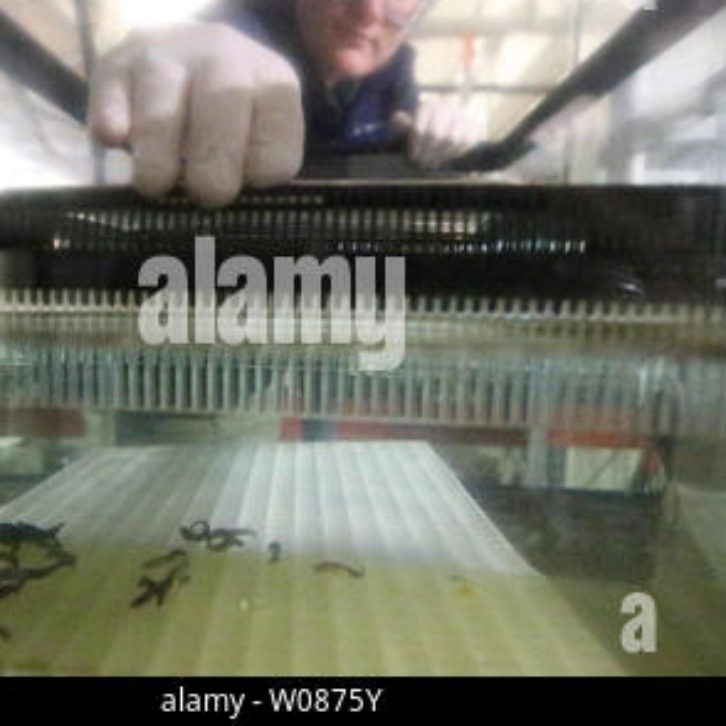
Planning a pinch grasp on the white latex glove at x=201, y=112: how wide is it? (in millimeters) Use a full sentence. The estimated width of the white latex glove at x=201, y=112 is 100mm.
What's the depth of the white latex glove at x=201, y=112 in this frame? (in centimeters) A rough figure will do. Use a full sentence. Looking through the camera, the white latex glove at x=201, y=112 is about 30cm away.
